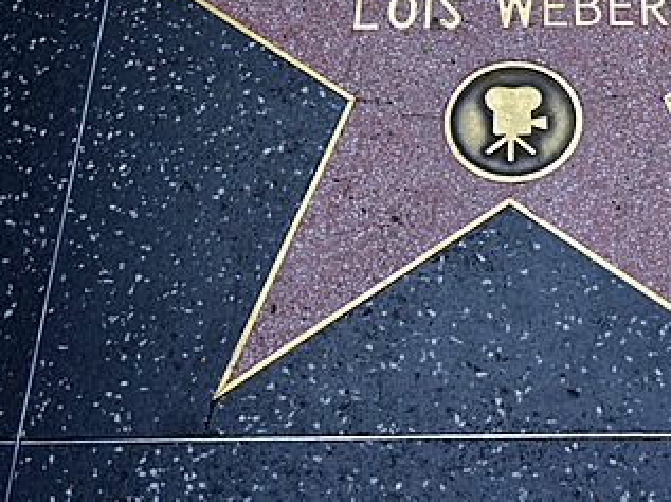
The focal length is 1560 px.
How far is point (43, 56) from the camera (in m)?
1.79
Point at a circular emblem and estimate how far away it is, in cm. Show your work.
Pixel: (513, 121)
Endpoints: (445, 128), (581, 115)
Size in pixels = sqrt((581 - 445)^2 + (128 - 115)^2) = 137 px
Actual size: about 15.1 cm
Depth = focal length * actual size / size in pixels = 1560 * 15.1 / 137 = 171.9 cm
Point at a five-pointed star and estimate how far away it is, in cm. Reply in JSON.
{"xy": [434, 49], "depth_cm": 177.6}
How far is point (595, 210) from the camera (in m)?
1.69
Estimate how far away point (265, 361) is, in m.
1.63
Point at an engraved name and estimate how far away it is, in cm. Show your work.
Pixel: (517, 7)
Endpoints: (356, 11), (665, 3)
Size in pixels = sqrt((665 - 356)^2 + (11 - 3)^2) = 309 px
Actual size: about 35.6 cm
Depth = focal length * actual size / size in pixels = 1560 * 35.6 / 309 = 179.7 cm
